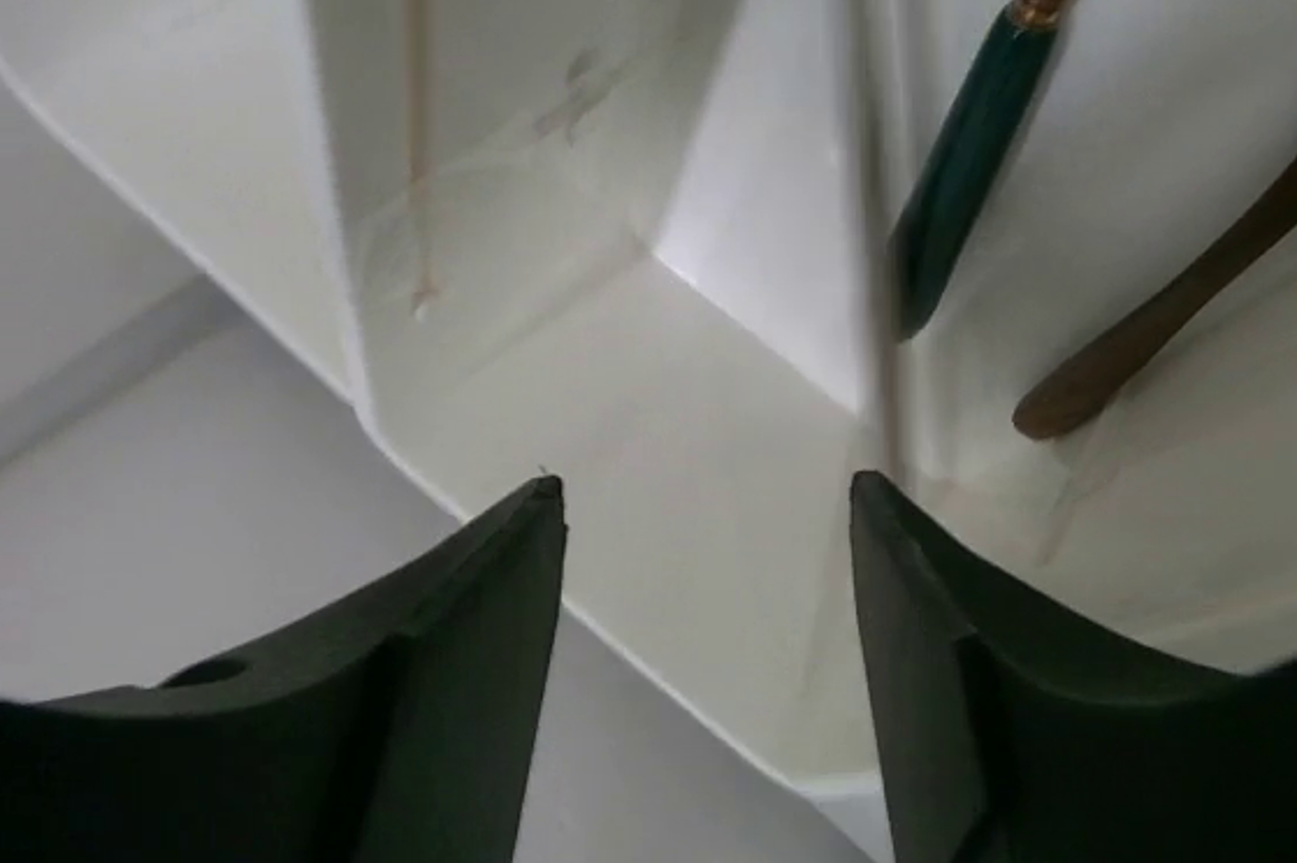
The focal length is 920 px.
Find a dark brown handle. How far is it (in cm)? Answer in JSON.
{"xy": [1247, 251], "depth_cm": 15.2}
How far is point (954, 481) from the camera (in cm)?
24.8
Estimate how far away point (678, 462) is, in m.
0.24
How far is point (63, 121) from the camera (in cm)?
24.4
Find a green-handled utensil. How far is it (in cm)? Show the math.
Pixel: (968, 158)
Edge pixels: (977, 54), (1038, 82)
Span in pixels = sqrt((1038 - 977)^2 + (82 - 54)^2) = 67 px
True span: about 1.1 cm
Depth = focal length * true span / span in pixels = 920 * 1.1 / 67 = 15.1 cm
